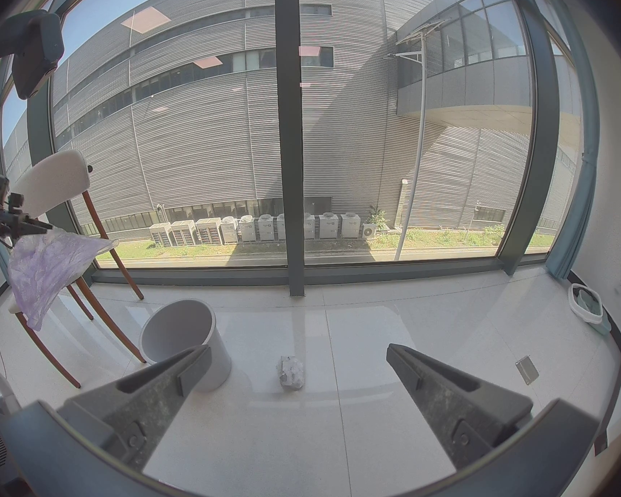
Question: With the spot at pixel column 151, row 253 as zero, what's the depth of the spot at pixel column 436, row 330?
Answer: Approximately -20 centimetres.

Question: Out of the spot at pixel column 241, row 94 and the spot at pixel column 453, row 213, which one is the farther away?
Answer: The spot at pixel column 453, row 213.

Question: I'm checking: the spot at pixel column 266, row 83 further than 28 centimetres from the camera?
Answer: Yep.

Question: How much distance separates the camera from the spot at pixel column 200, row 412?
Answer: Approximately 38 centimetres.

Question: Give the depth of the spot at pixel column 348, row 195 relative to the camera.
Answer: Approximately 78 centimetres.

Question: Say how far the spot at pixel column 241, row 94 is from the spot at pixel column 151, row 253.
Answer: Approximately 91 centimetres.

